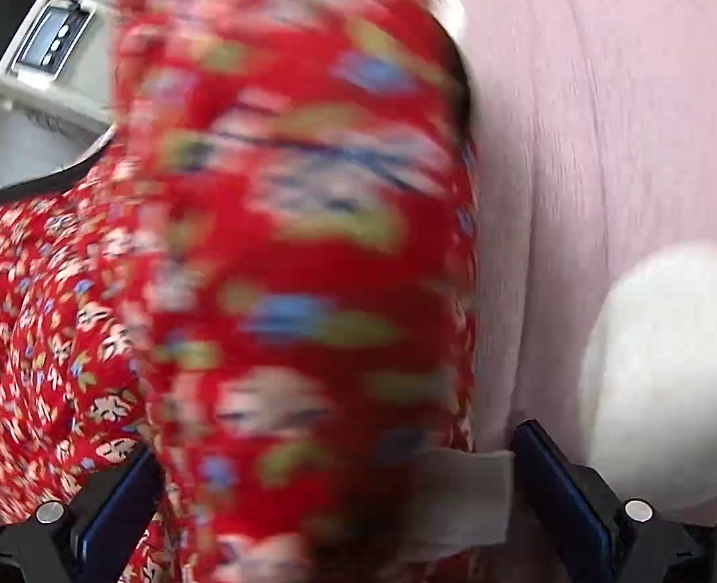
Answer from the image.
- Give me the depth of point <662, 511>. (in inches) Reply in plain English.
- In camera coordinates, point <662, 511> has a depth of 3.0 in.
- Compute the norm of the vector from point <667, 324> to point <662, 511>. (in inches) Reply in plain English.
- From point <667, 324> to point <662, 511> it is 2.0 in.
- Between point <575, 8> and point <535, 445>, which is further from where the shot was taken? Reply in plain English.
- Of point <535, 445> and point <575, 8>, the more distant from the viewpoint is point <575, 8>.
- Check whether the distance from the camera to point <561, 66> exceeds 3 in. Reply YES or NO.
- YES
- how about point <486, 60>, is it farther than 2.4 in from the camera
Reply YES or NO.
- YES
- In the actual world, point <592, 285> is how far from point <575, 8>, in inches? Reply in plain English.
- The 3D distance between point <592, 285> and point <575, 8> comes to 4.7 in.
